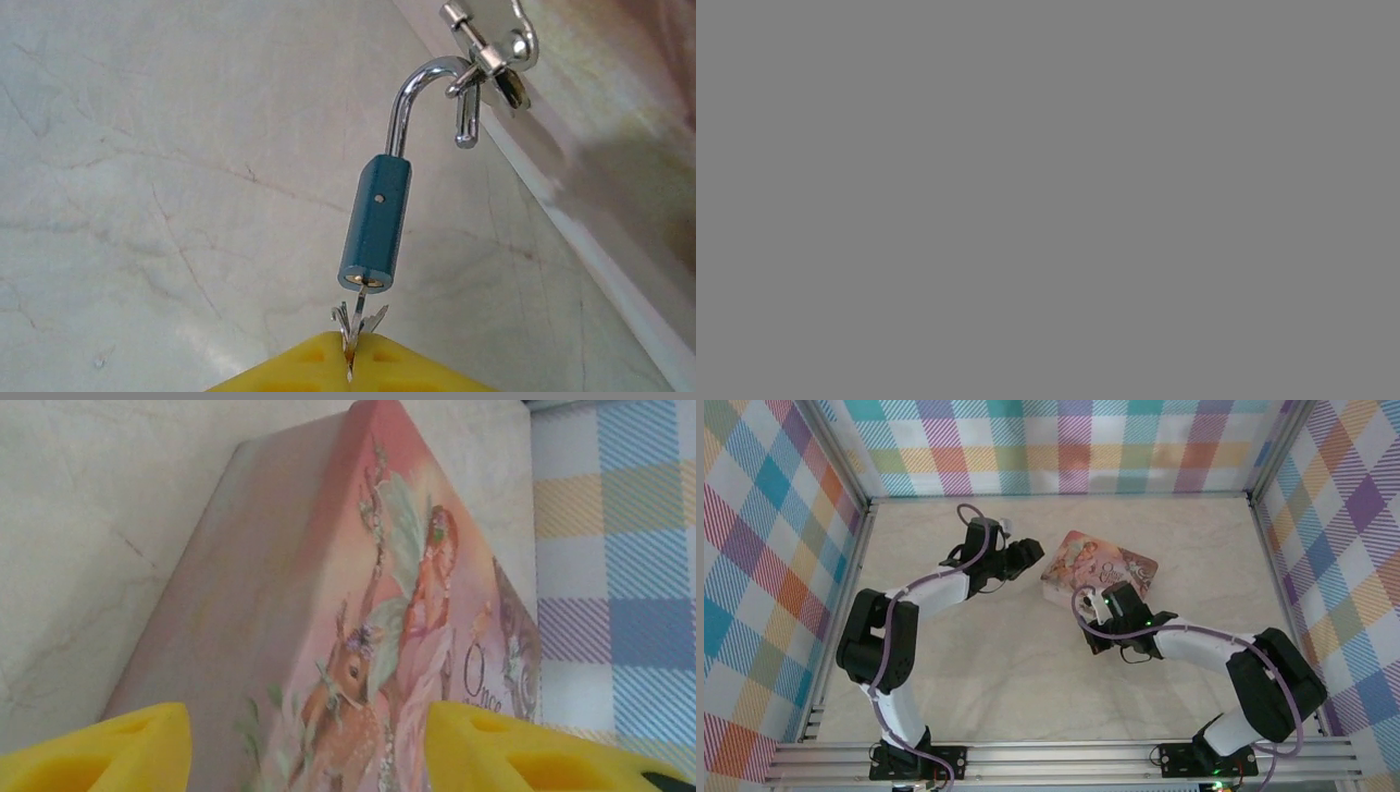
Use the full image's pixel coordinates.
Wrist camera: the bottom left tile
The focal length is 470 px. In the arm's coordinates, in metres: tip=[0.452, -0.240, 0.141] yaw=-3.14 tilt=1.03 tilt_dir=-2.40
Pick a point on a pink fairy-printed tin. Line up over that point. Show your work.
Pink fairy-printed tin: pixel (323, 558)
Spot straight below the gripper: (47, 682)
Error right in the picture ≈ 0.046 m
Error up in the picture ≈ 0.041 m
Picture right, in the arm's axes = (cos(yaw), sin(yaw)) = (cos(-3.14), sin(-3.14)) = (-1.000, -0.002)
Picture up, in the arm's axes = (-sin(yaw), cos(yaw)) = (0.002, -1.000)
Move = error right × picture right + error up × picture up = 0.046 × (-1.000, -0.002) + 0.041 × (0.002, -1.000) = (-0.046, -0.041) m
New position = tip + move = (0.452, -0.240) + (-0.046, -0.041) = (0.406, -0.281) m
Distance to move = √((-0.046)² + (-0.041)²) = 0.062 m
Lined up before moving (within 0.02 m)? 0.062 ≥ 0.02, so no
